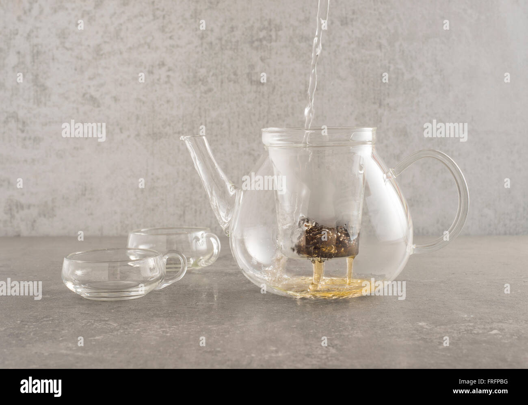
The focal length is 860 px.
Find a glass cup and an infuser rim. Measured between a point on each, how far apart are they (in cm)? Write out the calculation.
Glass cup: at (119, 272), depth ≈ 69.7 cm
Infuser rim: at (320, 128), depth ≈ 67.9 cm
Gap across the image ≈ 19.8 cm
Depth gap = 69.7 - 67.9 = 1.8 cm
Straight-line distance = sqrt(gap across the image^2 + depth gap^2) = sqrt(19.8^2 + 1.8^2) = 19.9 cm
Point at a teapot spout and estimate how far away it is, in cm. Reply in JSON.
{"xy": [213, 179], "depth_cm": 76.2}
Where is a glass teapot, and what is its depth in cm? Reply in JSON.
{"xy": [320, 211], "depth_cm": 68.0}
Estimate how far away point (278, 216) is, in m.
0.70
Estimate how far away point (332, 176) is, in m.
0.69
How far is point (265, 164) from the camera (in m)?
0.71
